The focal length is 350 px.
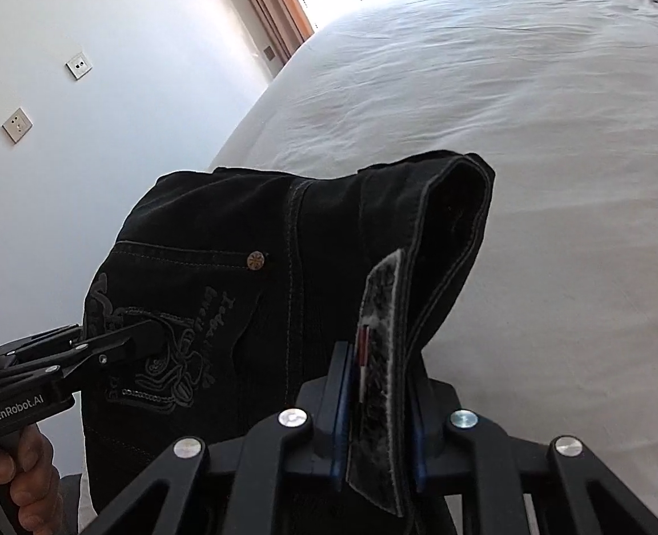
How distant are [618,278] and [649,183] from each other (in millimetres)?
134

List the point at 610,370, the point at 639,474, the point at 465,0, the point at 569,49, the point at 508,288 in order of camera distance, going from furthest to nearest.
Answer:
the point at 465,0, the point at 569,49, the point at 508,288, the point at 610,370, the point at 639,474

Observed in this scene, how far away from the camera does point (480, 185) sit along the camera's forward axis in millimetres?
128

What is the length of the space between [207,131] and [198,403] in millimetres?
1589

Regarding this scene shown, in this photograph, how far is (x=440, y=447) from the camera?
0.07 metres

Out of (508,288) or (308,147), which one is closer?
(508,288)

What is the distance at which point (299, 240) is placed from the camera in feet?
0.58

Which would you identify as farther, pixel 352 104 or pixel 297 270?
pixel 352 104

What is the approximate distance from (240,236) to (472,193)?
13.0 cm

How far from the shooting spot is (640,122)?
27.9cm

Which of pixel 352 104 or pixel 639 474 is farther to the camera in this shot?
pixel 352 104

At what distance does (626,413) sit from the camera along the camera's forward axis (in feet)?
0.51

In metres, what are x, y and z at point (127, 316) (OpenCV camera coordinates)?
(-0.136, 0.033, 0.206)

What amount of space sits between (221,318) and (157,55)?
58.92 inches

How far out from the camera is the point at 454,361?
0.24m

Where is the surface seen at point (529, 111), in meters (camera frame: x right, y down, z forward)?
(0.253, -0.203, 0.365)

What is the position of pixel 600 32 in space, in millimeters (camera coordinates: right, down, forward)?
(531, -484, 427)

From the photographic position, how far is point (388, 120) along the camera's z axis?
462 millimetres

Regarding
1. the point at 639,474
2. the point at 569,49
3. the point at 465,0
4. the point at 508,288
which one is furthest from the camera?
the point at 465,0

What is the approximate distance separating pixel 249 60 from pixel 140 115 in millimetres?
875

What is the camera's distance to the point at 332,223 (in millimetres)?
168

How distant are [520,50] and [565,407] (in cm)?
59.1

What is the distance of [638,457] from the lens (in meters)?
0.13
